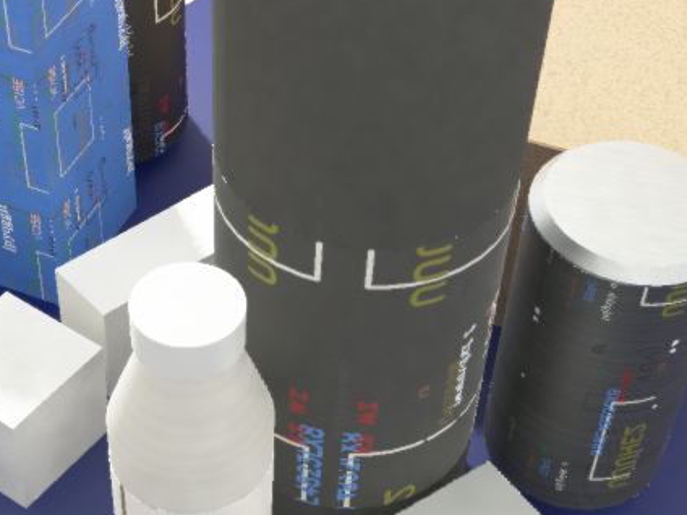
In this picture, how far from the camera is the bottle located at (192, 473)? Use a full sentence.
The z-distance from the camera to the bottle located at (192, 473) is 388 mm.
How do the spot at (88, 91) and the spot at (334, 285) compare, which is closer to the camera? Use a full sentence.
From the camera's viewpoint, the closer of the spot at (88, 91) and the spot at (334, 285) is the spot at (334, 285).
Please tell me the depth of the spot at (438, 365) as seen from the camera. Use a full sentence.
The camera sees the spot at (438, 365) at a depth of 424 mm.
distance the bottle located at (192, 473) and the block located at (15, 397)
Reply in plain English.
Straight-line distance, the bottle located at (192, 473) to the block located at (15, 397): 116 mm.
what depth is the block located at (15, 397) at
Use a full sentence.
The block located at (15, 397) lies at roughly 482 mm from the camera.
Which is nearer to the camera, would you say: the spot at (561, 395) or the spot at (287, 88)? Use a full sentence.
When the spot at (561, 395) and the spot at (287, 88) are compared by distance to the camera, the closer is the spot at (287, 88).
